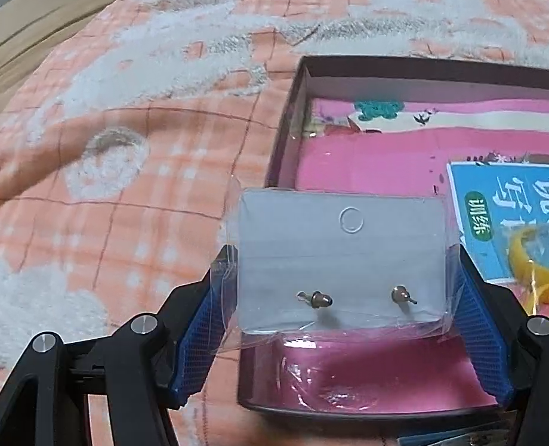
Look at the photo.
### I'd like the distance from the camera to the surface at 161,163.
243 millimetres

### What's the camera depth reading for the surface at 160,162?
244 millimetres

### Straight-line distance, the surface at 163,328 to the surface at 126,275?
132 millimetres

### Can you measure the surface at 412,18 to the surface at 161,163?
319 millimetres

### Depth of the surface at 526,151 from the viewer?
207 millimetres

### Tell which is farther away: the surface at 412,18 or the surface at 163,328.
the surface at 412,18

